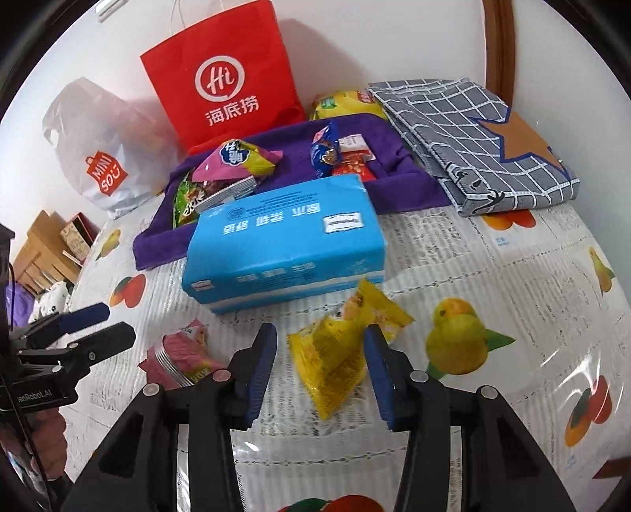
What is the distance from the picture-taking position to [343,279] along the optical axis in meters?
0.181

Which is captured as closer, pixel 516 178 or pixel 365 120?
pixel 516 178

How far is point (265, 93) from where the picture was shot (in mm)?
306

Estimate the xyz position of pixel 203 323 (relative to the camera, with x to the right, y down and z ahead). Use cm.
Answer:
(-11.0, 5.2, 20.5)

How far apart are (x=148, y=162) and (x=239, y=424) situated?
46.6 centimetres

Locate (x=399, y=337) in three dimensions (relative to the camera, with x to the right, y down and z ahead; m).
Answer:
(0.059, 0.052, 0.169)

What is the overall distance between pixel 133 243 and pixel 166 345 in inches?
7.73

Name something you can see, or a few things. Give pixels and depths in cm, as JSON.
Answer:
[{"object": "yellow snack packet", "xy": [335, 355], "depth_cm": 13.8}, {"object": "blue tissue pack", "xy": [284, 236], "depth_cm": 16.6}, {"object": "fruit-print tablecloth", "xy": [493, 276], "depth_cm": 17.9}]

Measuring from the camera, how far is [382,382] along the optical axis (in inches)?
3.05

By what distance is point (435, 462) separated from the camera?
38 millimetres

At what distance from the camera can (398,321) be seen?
13.9 centimetres

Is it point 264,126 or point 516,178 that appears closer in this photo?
point 516,178

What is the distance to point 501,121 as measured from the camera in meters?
0.275

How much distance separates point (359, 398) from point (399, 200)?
0.609 feet

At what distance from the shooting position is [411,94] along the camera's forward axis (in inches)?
13.10

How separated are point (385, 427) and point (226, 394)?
0.376 feet

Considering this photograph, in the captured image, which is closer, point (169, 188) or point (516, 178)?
point (516, 178)

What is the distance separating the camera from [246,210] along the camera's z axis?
189 millimetres
